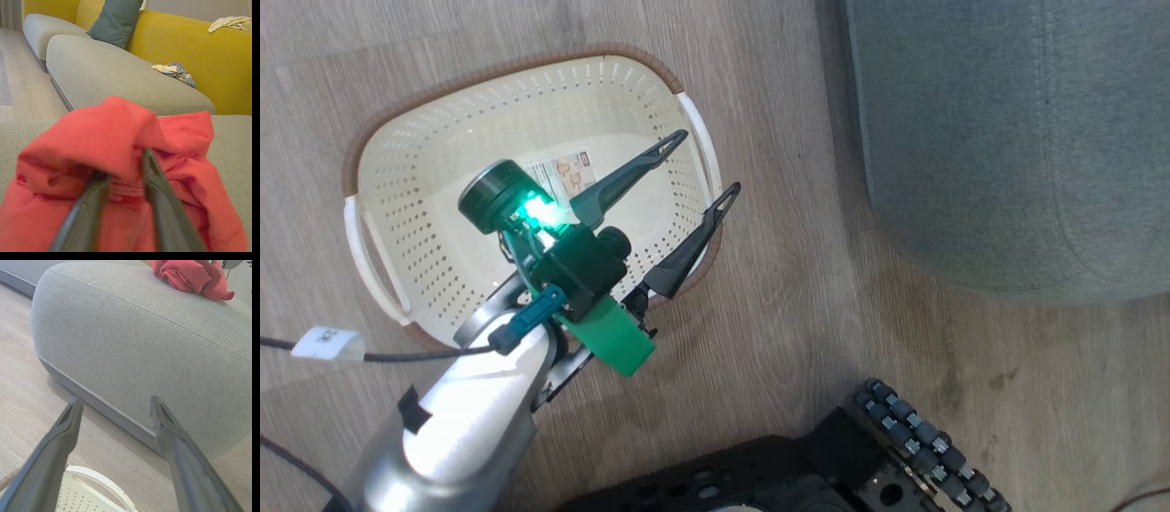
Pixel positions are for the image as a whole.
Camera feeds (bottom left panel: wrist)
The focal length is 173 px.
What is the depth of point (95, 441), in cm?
45.4
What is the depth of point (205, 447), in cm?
32.1
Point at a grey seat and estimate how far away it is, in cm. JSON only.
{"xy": [161, 347], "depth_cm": 28.3}
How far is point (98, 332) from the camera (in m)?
0.331
